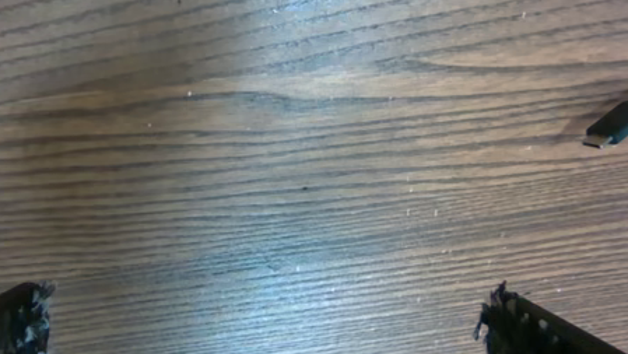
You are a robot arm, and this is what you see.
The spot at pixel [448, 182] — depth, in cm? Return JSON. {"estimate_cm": 20.2}
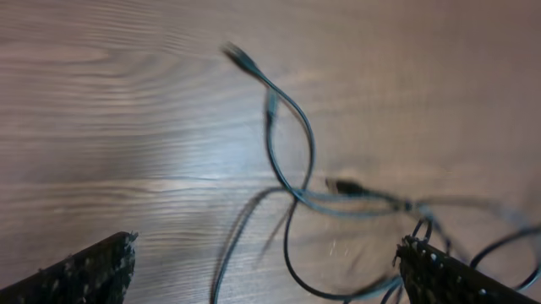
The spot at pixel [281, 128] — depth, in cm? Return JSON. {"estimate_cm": 31.0}
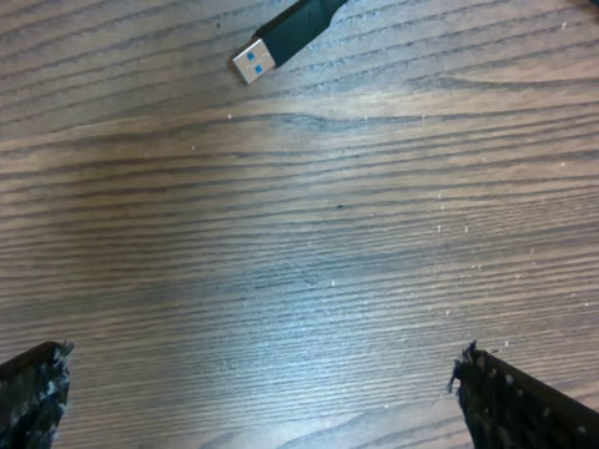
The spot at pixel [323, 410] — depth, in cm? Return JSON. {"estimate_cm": 21.4}
